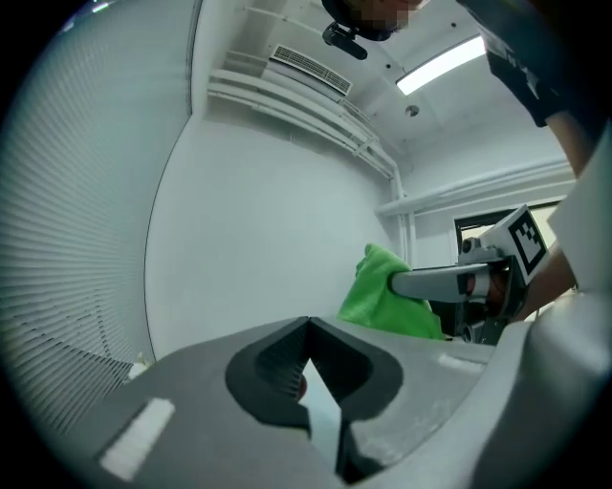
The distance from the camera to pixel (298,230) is 1.5 m.
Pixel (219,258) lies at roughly 1.1 m from the camera.
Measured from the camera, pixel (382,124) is 1.8 m away.
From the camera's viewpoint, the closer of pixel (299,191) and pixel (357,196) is pixel (299,191).
